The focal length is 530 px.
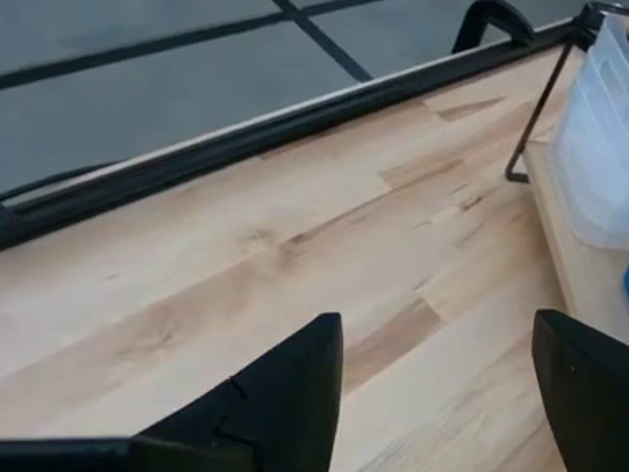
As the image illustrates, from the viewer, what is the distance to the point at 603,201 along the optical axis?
0.37m

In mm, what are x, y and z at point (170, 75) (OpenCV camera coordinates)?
(-490, -556, 1929)

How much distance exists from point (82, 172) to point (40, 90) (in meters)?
1.56

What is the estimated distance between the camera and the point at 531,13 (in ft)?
8.62

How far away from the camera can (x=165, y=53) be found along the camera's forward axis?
2.01m

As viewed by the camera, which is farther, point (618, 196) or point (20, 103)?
point (20, 103)

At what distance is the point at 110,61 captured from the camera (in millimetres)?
1939

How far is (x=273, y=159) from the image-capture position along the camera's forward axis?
0.49 m

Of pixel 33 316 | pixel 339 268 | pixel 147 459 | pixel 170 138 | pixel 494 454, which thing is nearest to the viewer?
pixel 147 459

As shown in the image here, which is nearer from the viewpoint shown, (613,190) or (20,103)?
(613,190)

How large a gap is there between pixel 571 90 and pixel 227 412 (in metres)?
0.44

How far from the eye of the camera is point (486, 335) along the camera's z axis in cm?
39.6

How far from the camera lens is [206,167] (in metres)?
0.47

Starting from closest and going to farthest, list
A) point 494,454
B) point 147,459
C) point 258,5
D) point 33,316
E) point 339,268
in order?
1. point 147,459
2. point 494,454
3. point 33,316
4. point 339,268
5. point 258,5

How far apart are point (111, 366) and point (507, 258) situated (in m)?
0.32

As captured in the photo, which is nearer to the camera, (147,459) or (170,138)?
(147,459)

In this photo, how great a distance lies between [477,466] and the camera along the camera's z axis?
0.33m

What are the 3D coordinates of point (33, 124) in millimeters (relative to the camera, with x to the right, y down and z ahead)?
(-828, -331, 1707)

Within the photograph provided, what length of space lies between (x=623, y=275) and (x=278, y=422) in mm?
402

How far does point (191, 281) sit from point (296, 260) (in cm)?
7.9

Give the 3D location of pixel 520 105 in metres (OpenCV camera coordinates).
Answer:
(0.242, -0.154, 0.596)

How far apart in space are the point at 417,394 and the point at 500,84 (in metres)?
0.42

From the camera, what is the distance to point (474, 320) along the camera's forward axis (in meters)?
0.40
